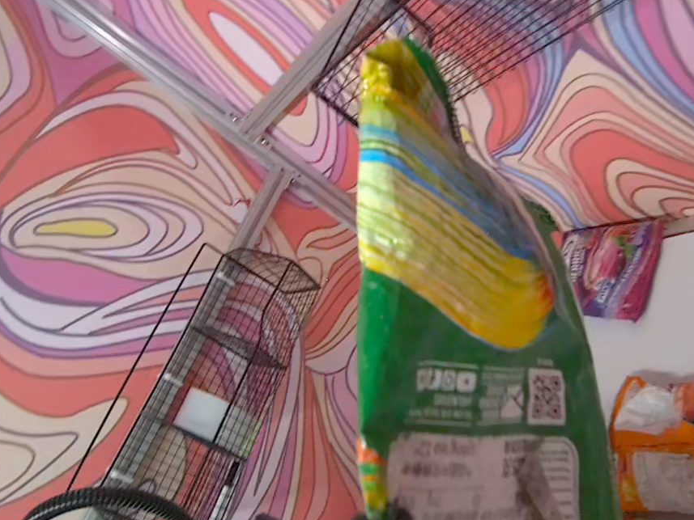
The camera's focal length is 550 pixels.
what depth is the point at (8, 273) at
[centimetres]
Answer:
74.3 centimetres from the camera.
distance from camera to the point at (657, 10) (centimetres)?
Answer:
Approximately 48.4 centimetres.
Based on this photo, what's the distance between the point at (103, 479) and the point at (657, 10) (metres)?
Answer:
Around 0.809 metres, point to point.
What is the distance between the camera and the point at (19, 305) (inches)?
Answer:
Its depth is about 29.3 inches.
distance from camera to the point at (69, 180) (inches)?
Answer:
Roughly 31.3 inches.
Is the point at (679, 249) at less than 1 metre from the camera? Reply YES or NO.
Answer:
YES
